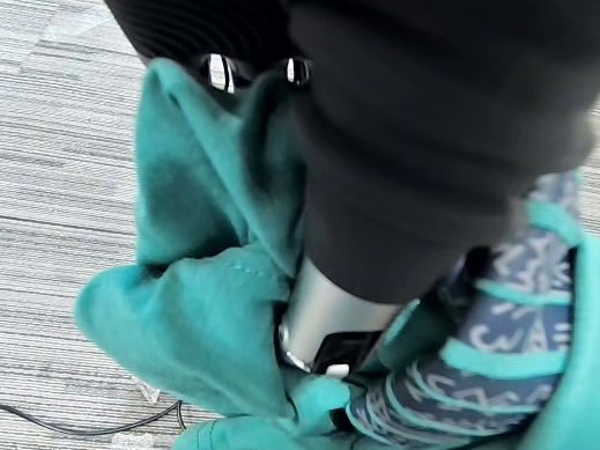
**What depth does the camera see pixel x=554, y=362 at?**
3.3 inches

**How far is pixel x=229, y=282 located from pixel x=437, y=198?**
2.0 inches

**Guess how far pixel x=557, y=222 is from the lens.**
3.1 inches

